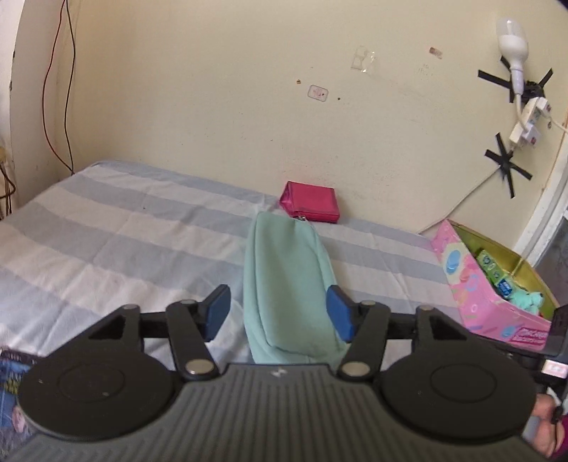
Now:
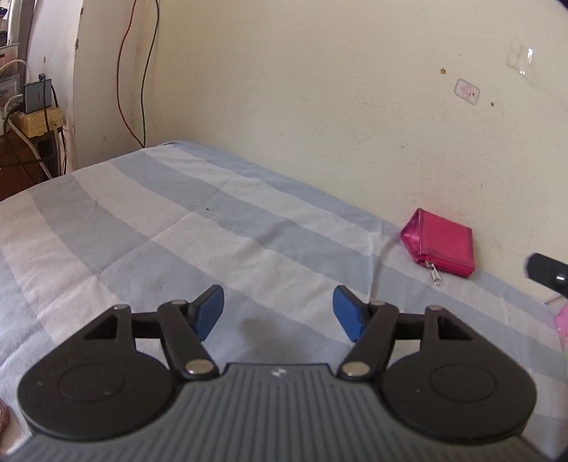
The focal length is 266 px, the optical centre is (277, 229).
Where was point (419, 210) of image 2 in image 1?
[289, 182]
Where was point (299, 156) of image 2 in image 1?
[197, 159]
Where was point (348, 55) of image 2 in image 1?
[227, 79]
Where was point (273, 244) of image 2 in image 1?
[192, 222]
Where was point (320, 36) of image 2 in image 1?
[207, 66]
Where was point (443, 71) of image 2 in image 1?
[298, 82]
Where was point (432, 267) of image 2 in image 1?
[303, 219]
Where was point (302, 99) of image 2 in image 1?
[196, 116]
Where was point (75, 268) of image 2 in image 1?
[74, 263]
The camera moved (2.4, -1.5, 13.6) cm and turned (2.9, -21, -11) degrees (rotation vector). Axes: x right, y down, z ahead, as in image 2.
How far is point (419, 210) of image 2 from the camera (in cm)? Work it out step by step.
In image 1: (289, 182)
Lens distortion: too large to triangulate
Depth by eye ≈ 29.2 cm
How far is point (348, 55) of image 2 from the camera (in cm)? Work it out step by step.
In image 1: (227, 79)
Lens distortion: too large to triangulate
Depth by eye ≈ 28.1 cm
